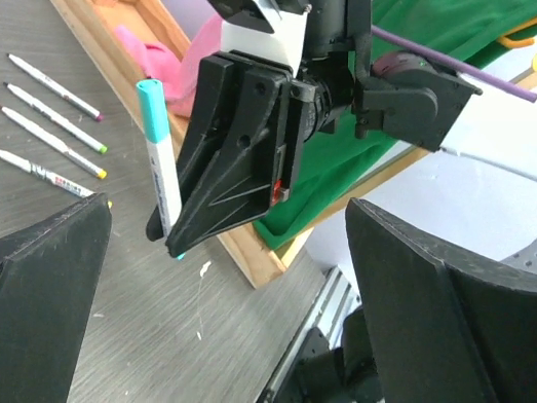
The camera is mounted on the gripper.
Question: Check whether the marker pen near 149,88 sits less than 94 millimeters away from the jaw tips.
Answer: Yes.

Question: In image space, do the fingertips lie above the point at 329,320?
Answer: Yes.

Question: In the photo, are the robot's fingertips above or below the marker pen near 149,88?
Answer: Below.

